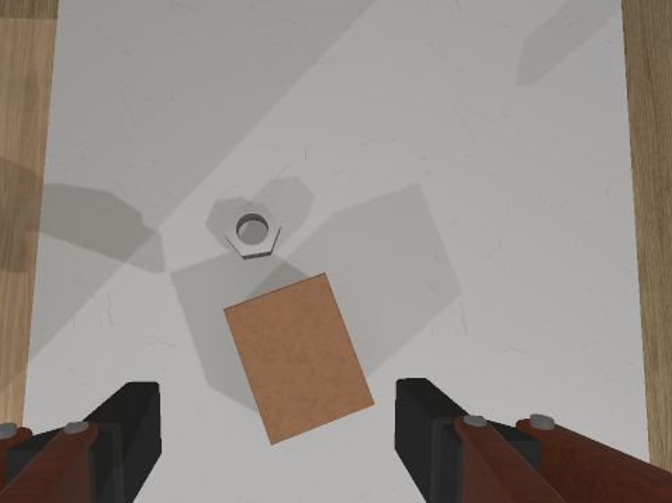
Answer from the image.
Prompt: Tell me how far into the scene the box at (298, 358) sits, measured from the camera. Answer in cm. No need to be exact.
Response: 20

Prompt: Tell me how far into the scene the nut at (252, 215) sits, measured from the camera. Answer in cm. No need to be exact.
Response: 24

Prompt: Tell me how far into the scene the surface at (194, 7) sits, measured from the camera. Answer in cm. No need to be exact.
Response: 28

